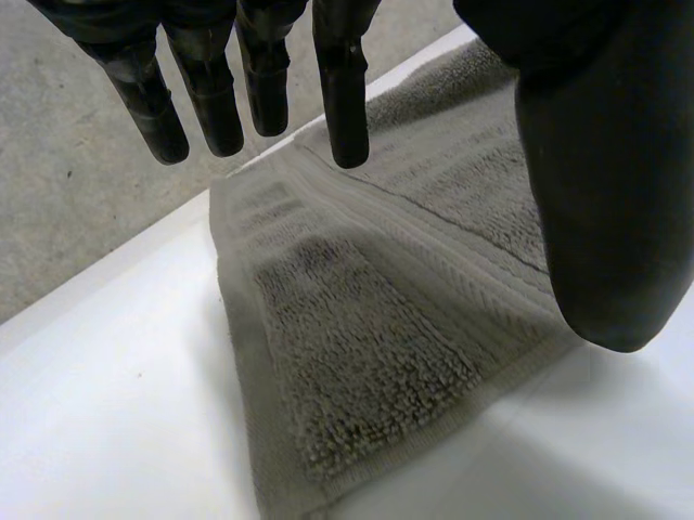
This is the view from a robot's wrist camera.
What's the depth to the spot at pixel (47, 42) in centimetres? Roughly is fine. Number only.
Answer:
46
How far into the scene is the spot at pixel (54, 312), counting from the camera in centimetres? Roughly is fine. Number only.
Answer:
42
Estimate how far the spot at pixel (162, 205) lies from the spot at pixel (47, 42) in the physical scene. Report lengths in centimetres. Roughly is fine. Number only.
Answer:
21
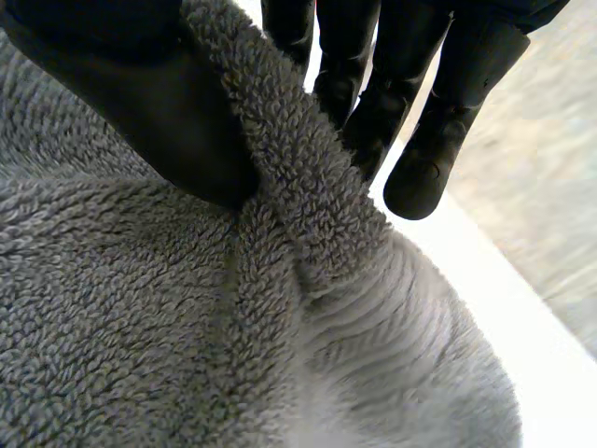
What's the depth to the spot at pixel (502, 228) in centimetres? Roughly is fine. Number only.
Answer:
51
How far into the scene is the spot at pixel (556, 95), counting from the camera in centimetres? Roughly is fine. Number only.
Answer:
49
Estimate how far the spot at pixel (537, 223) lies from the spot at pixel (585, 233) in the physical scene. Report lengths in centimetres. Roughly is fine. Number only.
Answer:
5
